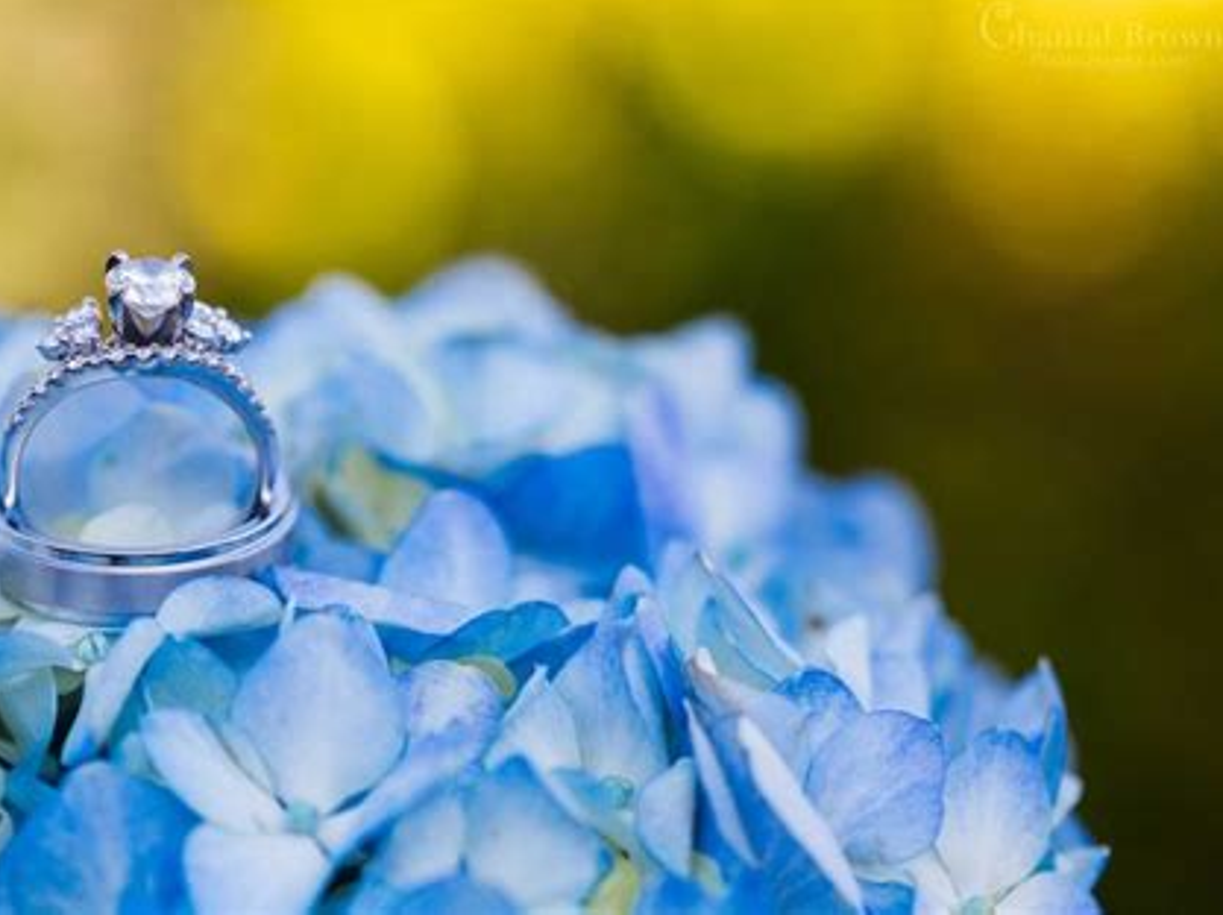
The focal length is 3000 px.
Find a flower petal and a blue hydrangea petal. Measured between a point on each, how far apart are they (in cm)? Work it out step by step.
Flower petal: pixel (324, 711), depth ≈ 19.2 cm
Blue hydrangea petal: pixel (373, 602), depth ≈ 20.1 cm
Offset in the image plane ≈ 0.7 cm
Depth offset = 20.1 - 19.2 = 0.9 cm
Distance = √(offset in the image plane² + depth offset²) = √(0.7² + 0.9²) = 1.1 cm
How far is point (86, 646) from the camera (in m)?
0.20
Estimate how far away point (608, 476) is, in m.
0.23
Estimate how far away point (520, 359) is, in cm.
25.0
